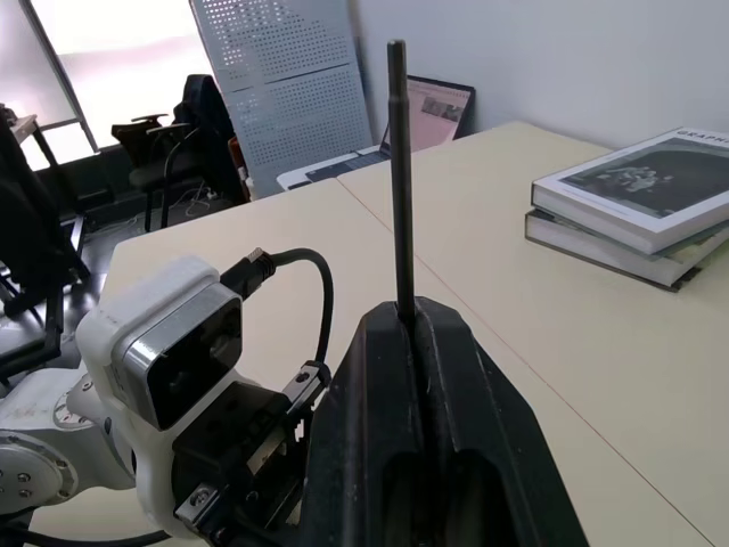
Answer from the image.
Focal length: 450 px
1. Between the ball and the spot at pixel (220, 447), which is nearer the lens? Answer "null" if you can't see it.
null
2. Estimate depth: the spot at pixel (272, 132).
about 145.5 cm
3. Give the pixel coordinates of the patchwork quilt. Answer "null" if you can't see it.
null
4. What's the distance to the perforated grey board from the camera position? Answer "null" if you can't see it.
about 140.1 cm
